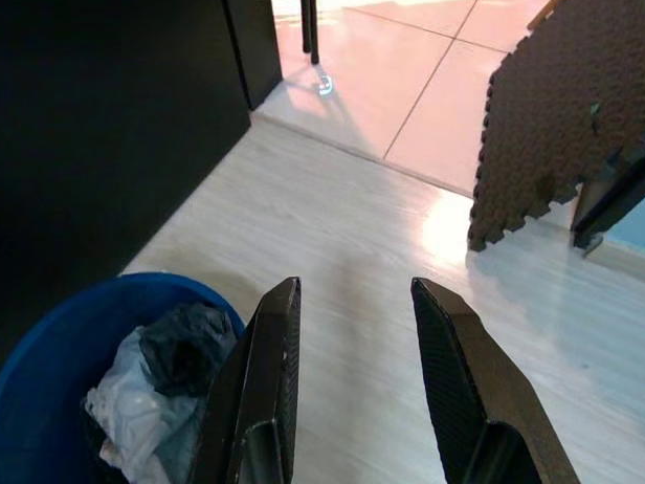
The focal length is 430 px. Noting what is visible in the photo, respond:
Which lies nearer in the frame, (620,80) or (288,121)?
(620,80)

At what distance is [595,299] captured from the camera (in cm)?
80.4

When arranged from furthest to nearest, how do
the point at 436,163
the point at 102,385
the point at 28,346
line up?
1. the point at 436,163
2. the point at 102,385
3. the point at 28,346

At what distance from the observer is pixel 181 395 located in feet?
1.950

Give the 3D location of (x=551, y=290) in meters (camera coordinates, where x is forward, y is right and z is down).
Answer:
(0.812, 0.439, 0.093)

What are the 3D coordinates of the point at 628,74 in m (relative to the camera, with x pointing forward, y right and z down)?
(0.584, 0.426, -0.232)

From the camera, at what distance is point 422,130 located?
100.2 cm

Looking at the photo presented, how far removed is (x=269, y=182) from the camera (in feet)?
3.092

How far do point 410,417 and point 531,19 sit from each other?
1.126 m

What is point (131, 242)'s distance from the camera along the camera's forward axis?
2.705 ft

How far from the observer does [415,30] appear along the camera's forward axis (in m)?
1.183

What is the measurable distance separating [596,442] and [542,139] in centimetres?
50.7

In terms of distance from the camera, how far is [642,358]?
751 mm

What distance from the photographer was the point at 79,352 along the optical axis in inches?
22.43

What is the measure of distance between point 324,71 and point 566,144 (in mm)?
658

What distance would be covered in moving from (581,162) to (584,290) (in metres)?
0.319

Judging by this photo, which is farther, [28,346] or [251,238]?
[251,238]
